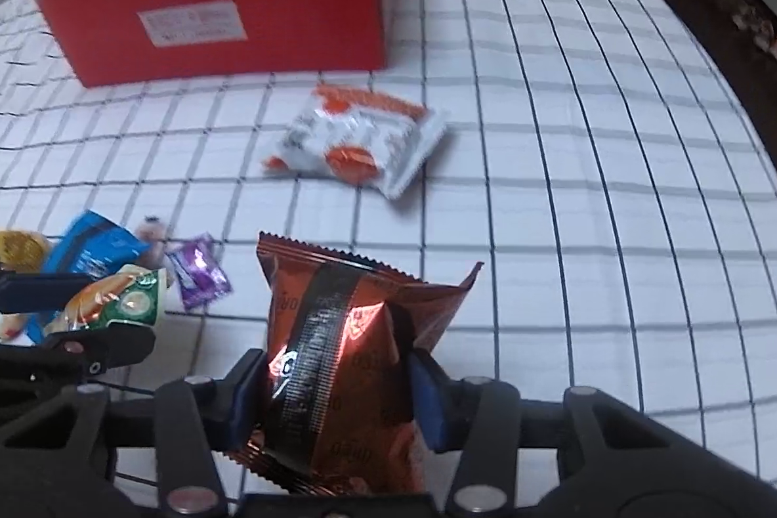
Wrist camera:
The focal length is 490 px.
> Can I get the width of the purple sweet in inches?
Around 1.0 inches, I'd say.
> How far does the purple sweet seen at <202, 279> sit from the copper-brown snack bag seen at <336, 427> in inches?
Around 6.7 inches, point to point.
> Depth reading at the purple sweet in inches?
10.6 inches, roughly.
